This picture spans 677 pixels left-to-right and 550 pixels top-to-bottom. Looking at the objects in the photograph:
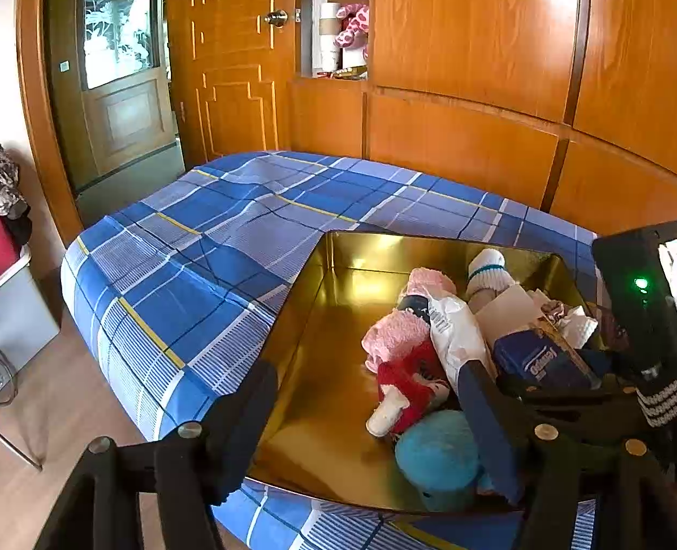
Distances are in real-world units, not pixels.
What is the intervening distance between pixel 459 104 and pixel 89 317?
2.271 ft

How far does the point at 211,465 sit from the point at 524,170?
612 mm

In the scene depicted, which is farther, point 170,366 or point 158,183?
point 158,183

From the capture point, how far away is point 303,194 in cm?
55.4

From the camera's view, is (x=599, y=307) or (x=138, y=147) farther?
(x=138, y=147)

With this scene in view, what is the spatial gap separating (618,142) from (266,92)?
1.248 metres

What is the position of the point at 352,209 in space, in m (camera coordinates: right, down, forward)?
(0.021, -0.102, 0.509)

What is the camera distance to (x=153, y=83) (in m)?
2.606

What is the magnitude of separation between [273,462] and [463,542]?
14.7 centimetres

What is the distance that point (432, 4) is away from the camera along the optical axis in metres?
0.423

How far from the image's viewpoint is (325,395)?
26.5cm

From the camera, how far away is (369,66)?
0.570 m

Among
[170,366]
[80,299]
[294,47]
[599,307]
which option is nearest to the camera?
[170,366]

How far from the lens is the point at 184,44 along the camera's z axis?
1.284 meters

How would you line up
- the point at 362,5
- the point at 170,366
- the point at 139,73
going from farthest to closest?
the point at 139,73, the point at 362,5, the point at 170,366

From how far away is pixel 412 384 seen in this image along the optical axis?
0.203m

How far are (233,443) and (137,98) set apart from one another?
368.4 cm

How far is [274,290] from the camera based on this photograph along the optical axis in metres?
0.361

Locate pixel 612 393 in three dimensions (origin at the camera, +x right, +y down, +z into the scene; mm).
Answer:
(135, 60, 115)

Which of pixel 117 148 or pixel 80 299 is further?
pixel 117 148

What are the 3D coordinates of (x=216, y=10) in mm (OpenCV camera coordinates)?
(-584, -1188, 1070)

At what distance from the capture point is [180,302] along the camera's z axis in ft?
1.158

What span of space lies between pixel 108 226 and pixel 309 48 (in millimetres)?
1013
